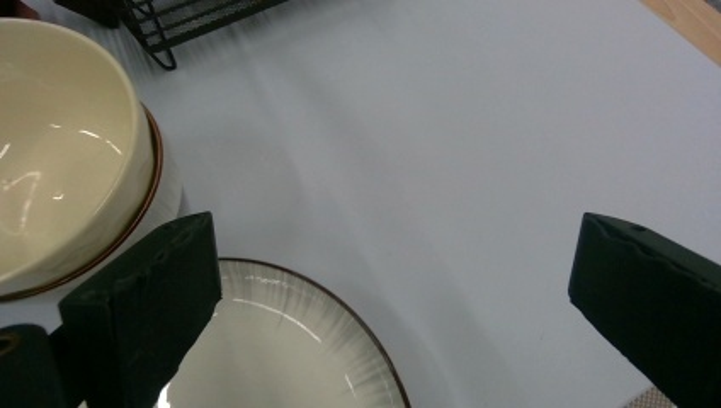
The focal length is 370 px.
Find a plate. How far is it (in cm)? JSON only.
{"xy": [291, 349], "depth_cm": 18.7}
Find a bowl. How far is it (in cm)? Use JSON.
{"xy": [68, 153], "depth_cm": 19.7}
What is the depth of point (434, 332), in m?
0.20
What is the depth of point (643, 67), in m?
0.28
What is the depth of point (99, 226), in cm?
14.3
